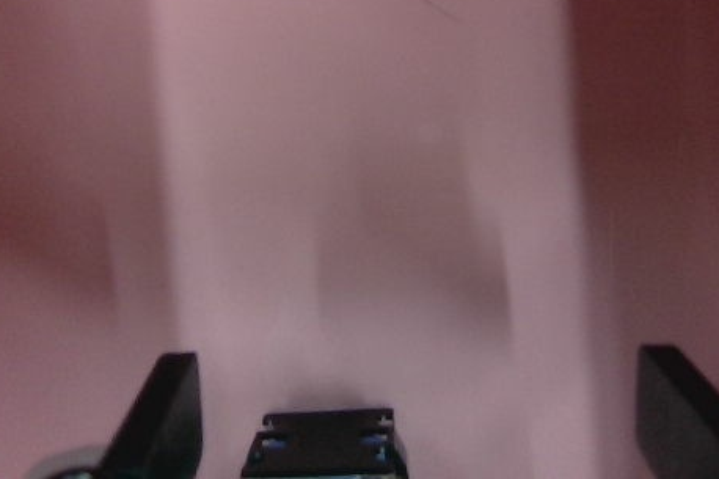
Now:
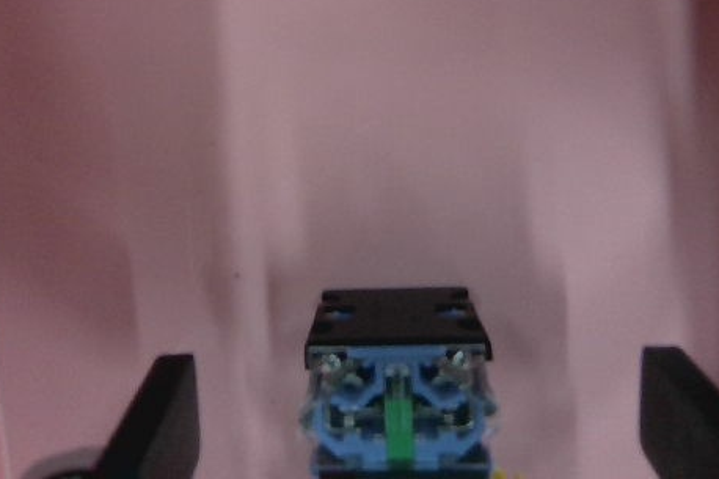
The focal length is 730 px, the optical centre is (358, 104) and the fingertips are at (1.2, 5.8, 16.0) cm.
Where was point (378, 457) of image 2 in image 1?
out of view
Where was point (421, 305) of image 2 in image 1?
[346, 433]
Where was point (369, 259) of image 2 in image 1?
[304, 386]
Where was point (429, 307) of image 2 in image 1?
[354, 433]
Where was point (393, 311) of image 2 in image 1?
[320, 442]
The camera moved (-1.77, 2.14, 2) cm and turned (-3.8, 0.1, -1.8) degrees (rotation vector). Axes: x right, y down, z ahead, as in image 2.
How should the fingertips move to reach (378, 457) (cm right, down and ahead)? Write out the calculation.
Match in image 1: out of view, so can't triangulate
Depth: about 13.3 cm
Right of the camera = (x - centre x) * depth / focal length = (378 - 358) * 13.3 / 730 = 0.4 cm
Down from the camera = (y - centre y) * depth / focal length = (457 - 104) * 13.3 / 730 = 6.4 cm
From the fingertips = (right, down, depth) - fingertips = (0.4, 6.4, 13.3) - (1.2, 5.8, 16.0) = (-0.8, 0.6, -2.7) cm
Between the fingers? maybe
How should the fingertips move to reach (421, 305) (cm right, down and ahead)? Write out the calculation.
Match in image 1: (346, 433)
Lens distortion: small
With the camera's turn undone = (346, 433) rotated by (3.8, -0.1, 1.8) degrees = (336, 376)
Parallax in x = 336 - 421 = -85 px
Pixels from centre = 336 - 358 = -22 px
Depth = (focal length * move right - pixels from centre * move ahead) / parallax = (730 * (-1.77) - (-22) * 2) / (-85) = (-1292.1 - (-44)) / (-85) = -1248.1 / (-85) = 14.7 cm
Right of the camera = (x - centre x) * depth / focal length = (421 - 358) * 14.7 / 730 = 1.3 cm
Down from the camera = (y - centre y) * depth / focal length = (305 - 104) * 14.7 / 730 = 4.0 cm
From the fingertips = (right, down, depth) - fingertips = (1.3, 4.0, 14.7) - (1.2, 5.8, 16.0) = (0.1, -1.8, -1.3) cm
Between the fingers? no
